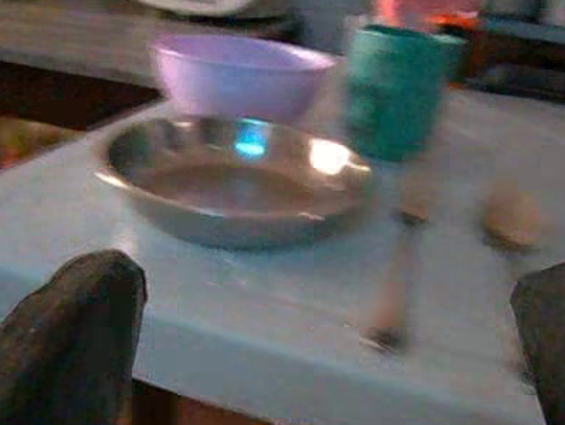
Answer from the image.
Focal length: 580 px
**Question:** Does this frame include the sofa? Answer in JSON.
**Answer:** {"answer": false}

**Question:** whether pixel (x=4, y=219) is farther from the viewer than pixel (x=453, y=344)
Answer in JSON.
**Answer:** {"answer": true}

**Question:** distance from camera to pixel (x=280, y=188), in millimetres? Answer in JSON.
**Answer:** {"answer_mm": 376}

